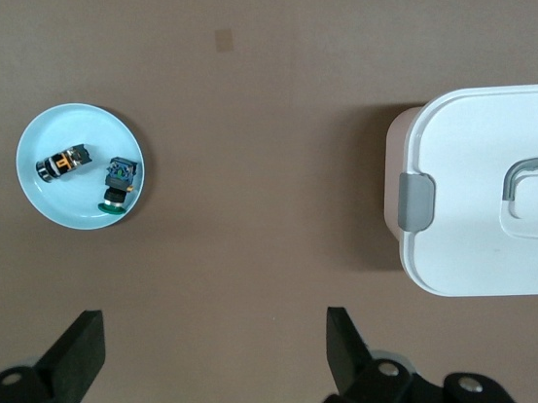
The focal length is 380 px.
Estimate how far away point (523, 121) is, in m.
0.388
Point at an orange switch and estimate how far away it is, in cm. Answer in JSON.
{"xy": [61, 164], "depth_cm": 52.0}
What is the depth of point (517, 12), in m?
0.514
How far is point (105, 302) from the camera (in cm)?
60.2
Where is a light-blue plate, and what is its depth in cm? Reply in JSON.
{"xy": [44, 210], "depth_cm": 55.4}
